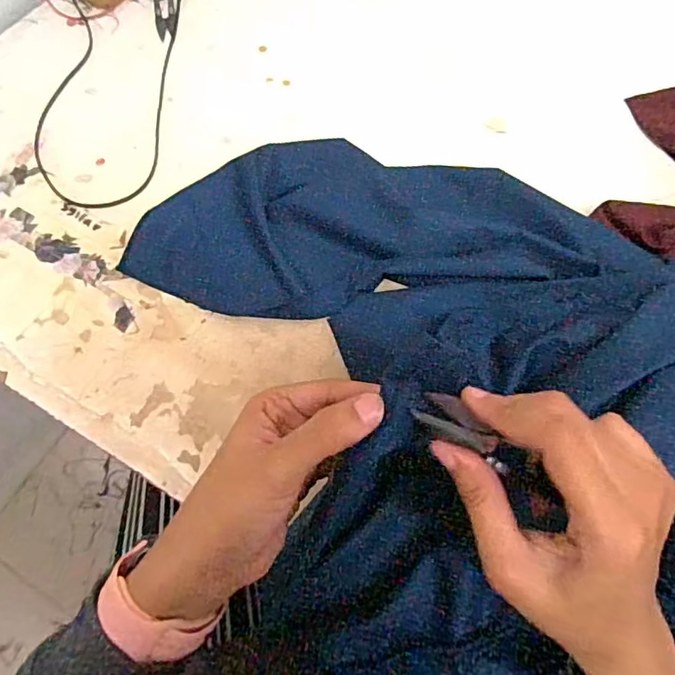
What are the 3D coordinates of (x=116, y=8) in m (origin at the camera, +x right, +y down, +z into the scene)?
(-0.254, -0.376, 0.563)

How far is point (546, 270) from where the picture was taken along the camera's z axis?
0.42 metres

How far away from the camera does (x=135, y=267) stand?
462mm

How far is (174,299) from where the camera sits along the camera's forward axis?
457mm

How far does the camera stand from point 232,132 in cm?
51.9

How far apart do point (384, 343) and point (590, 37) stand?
1.570 ft

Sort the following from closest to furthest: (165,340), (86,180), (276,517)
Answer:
(276,517), (165,340), (86,180)

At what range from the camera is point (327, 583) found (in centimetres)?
37.5

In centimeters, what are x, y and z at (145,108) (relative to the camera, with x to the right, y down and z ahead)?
(-19.8, -23.4, 51.8)

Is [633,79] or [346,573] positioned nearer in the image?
[346,573]

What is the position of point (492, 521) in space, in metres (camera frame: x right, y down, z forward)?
(0.066, 0.077, 0.242)

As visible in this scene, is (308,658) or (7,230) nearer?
(308,658)

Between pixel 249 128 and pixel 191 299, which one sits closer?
pixel 191 299

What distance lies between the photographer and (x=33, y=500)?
1102mm

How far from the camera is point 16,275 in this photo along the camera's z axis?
45.6 centimetres

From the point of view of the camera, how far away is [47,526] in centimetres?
111.4

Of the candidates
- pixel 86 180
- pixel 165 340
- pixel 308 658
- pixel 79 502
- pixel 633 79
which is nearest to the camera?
pixel 308 658

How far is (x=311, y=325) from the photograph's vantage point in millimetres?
453

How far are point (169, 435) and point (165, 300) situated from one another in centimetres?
11.3

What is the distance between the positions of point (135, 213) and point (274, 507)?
1.098ft

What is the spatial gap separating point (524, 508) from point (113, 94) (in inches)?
20.90

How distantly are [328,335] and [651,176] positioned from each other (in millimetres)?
349

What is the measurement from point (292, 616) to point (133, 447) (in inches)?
6.54
